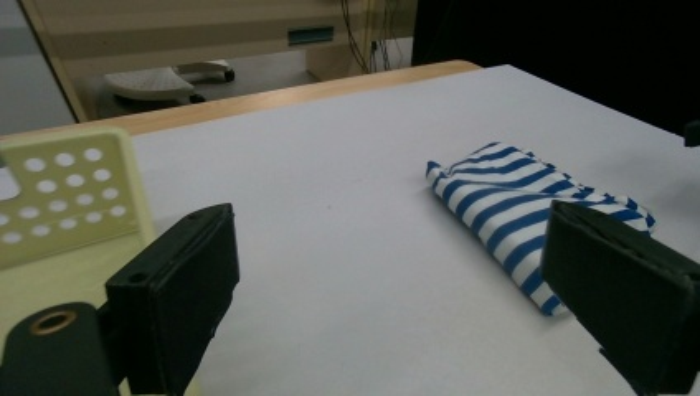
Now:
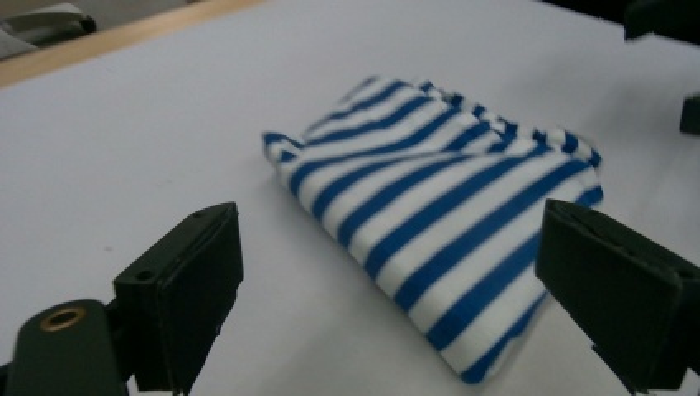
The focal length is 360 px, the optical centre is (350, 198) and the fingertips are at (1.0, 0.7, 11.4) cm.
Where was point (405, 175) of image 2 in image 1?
[518, 196]
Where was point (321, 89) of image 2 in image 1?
[458, 144]
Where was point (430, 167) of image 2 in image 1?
[534, 196]
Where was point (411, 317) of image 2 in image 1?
[513, 277]
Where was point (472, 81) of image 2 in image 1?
[563, 159]
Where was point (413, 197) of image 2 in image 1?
[524, 207]
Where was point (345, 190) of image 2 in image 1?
[482, 197]
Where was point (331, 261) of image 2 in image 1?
[464, 241]
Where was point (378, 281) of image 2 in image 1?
[495, 253]
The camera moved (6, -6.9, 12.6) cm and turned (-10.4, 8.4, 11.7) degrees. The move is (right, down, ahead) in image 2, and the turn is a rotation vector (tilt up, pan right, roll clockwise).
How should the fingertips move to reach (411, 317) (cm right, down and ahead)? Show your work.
Same point in image 1: (513, 277)
Lens distortion: small
Corrected for the turn = (513, 277) rotated by (10.4, -8.4, -11.7) degrees = (456, 181)
Parallax in y = 181 - 317 = -136 px
Pixels from centre = 181 - 198 = -17 px
Depth = (focal length * move down - pixels from centre * move ahead) / parallax = (360 * (-6.9) - (-17) * 12.6) / (-136) = (-2484 - (-214.2)) / (-136) = -2269.8 / (-136) = 16.7 cm
Right of the camera = (x - centre x) * depth / focal length = (411 - 350) * 16.7 / 360 = 2.8 cm
Down from the camera = (y - centre y) * depth / focal length = (317 - 198) * 16.7 / 360 = 5.5 cm
Offset = (right, down, depth) - fingertips = (2.8, 5.5, 16.7) - (1.0, 0.7, 11.4) = (1.8, 4.8, 5.3) cm
Between the fingers? no
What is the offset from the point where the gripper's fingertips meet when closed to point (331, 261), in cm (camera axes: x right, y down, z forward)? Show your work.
Same point in image 1: (464, 241)
Lens distortion: small
Corrected for the turn = (464, 241) rotated by (10.4, -8.4, -11.7) degrees = (408, 157)
Parallax in y = 157 - 261 = -104 px
Pixels from centre = 157 - 198 = -41 px
Depth = (focal length * move down - pixels from centre * move ahead) / parallax = (360 * (-6.9) - (-41) * 12.6) / (-104) = (-2484 - (-516.6)) / (-104) = -1967.4 / (-104) = 18.9 cm
Right of the camera = (x - centre x) * depth / focal length = (331 - 350) * 18.9 / 360 = -1.0 cm
Down from the camera = (y - centre y) * depth / focal length = (261 - 198) * 18.9 / 360 = 3.3 cm
Offset = (right, down, depth) - fingertips = (-1.0, 3.3, 18.9) - (1.0, 0.7, 11.4) = (-2.0, 2.6, 7.5) cm
Between the fingers? no
